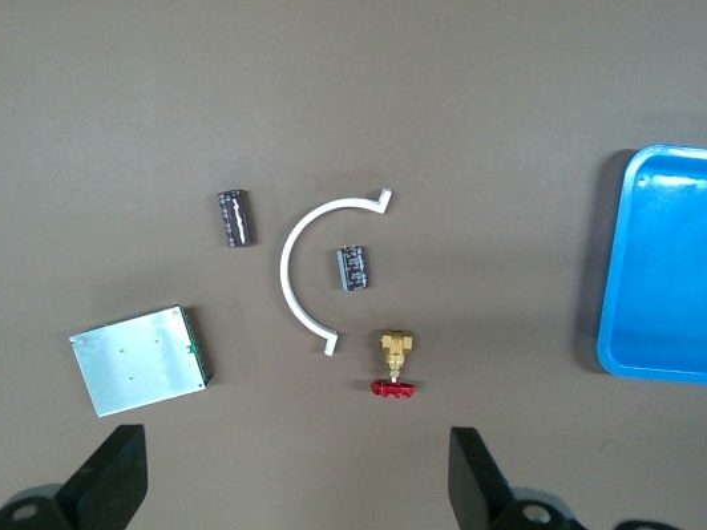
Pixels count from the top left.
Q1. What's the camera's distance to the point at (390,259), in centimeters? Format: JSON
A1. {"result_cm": 60.2}

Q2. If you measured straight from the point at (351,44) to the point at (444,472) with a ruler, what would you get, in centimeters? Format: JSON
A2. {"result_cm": 51.8}

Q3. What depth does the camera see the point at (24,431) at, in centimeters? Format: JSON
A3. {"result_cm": 60.5}

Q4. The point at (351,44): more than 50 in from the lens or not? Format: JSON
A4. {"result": false}

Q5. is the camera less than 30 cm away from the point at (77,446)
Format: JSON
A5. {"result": false}

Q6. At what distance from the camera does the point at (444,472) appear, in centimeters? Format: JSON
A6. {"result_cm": 64.0}

